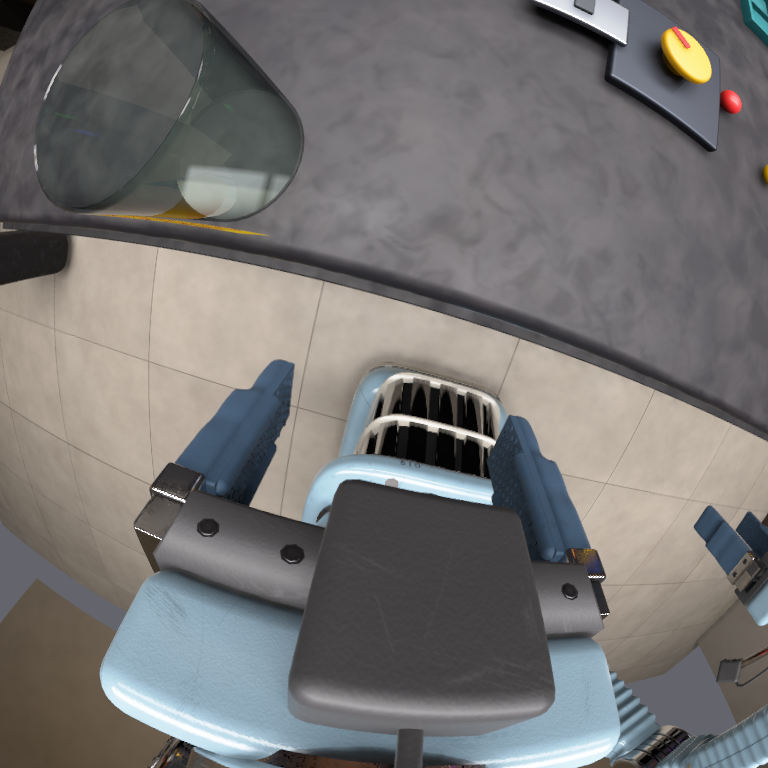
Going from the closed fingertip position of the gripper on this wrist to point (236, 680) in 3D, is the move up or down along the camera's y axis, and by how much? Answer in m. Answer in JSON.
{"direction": "down", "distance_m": 0.030}

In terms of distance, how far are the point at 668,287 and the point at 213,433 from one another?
349 millimetres

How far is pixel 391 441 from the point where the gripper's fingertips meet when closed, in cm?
60.7

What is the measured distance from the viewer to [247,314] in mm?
1045

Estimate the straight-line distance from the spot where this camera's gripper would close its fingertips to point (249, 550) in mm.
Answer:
104

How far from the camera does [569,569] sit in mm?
70

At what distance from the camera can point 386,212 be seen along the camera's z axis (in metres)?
0.241

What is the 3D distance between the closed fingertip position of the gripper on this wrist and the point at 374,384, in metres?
0.783

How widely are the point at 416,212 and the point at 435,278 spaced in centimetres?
5.1

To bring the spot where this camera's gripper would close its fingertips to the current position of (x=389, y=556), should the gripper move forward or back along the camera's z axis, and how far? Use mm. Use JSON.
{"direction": "back", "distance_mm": 114}

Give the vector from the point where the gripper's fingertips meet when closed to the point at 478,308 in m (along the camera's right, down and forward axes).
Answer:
(0.067, -0.072, 0.109)

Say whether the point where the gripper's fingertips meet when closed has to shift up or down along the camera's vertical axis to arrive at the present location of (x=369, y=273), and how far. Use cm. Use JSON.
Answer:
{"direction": "up", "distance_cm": 9.6}

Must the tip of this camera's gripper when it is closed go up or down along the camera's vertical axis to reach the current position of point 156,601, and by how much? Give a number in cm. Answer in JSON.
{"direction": "down", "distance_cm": 2.3}

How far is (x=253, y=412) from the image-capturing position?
4.47 inches

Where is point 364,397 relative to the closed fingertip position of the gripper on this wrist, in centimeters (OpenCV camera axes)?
(-5.7, 2.2, 79.0)

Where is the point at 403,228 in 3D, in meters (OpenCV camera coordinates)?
(0.014, -0.113, 0.245)

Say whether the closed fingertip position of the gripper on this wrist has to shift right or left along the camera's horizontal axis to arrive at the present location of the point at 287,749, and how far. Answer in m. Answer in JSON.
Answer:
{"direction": "left", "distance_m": 0.019}

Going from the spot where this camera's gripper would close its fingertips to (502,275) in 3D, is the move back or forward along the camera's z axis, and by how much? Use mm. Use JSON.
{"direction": "forward", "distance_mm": 94}

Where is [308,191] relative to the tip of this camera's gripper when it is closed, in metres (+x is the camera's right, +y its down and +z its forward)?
(-0.062, -0.157, 0.080)

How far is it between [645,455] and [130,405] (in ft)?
6.749
